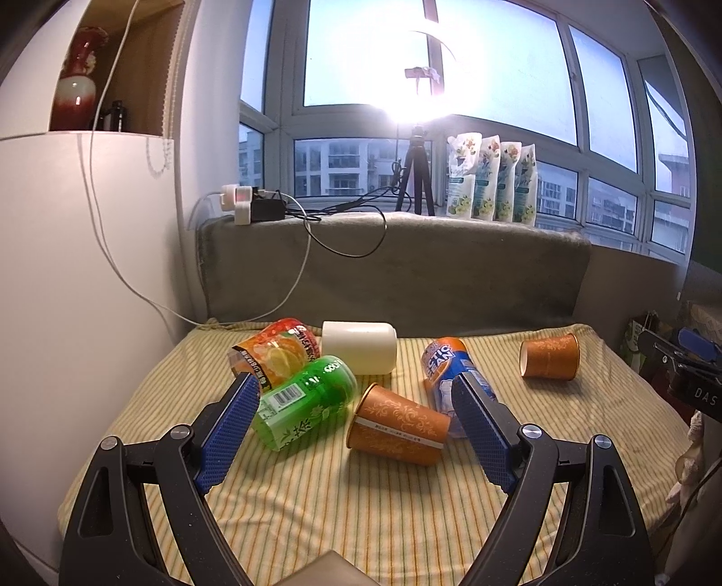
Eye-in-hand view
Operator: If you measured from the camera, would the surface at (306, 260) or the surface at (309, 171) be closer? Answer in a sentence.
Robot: The surface at (306, 260) is the nearer one.
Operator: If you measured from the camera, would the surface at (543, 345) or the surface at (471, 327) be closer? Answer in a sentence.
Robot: The surface at (543, 345) is the nearer one.
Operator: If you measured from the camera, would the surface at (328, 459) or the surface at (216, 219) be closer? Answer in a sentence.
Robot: The surface at (328, 459) is the nearer one.
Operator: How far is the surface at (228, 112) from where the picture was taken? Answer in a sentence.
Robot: The depth is 0.569 metres.
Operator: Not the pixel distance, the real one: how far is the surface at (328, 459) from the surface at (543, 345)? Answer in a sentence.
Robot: It's about 0.317 metres.
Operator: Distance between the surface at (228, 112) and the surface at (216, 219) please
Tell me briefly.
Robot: Roughly 0.370 metres.
